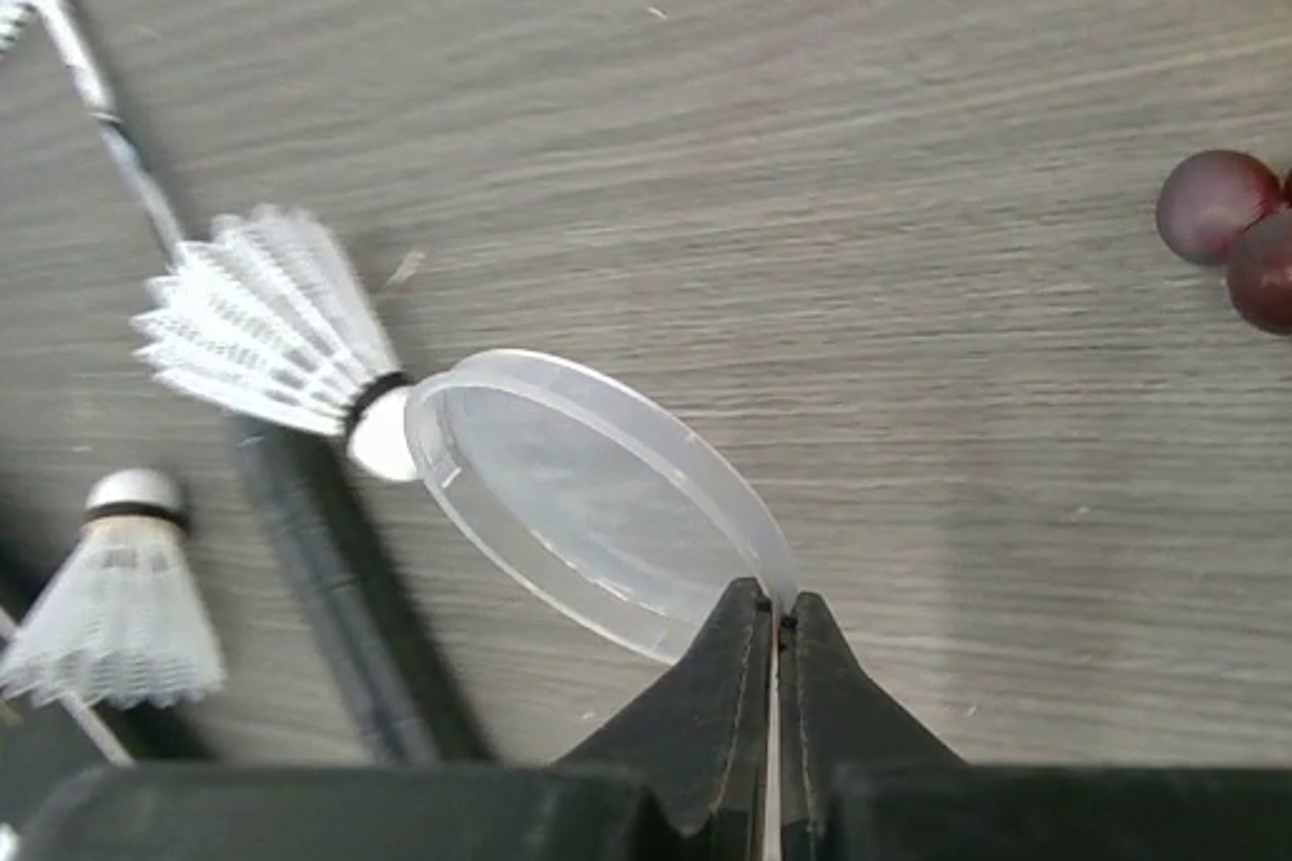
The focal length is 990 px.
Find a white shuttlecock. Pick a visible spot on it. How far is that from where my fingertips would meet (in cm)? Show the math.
Where the fingertips would meet: at (772, 615), depth ≈ 14.9 cm
White shuttlecock: at (116, 633), depth ≈ 30.5 cm
Ahead = object depth − fingertip depth = 30.5 − 14.9 = 15.6 cm
Right of the fingertips ≈ -20.9 cm
Down from the fingertips ≈ 2.5 cm
Straight-line distance = √(ahead² + right² + down²) = √(15.6² + (-20.9)² + 2.5²) = 26.2 cm
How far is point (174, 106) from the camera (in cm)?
36.0
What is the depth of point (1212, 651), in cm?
18.8
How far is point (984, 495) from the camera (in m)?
0.21
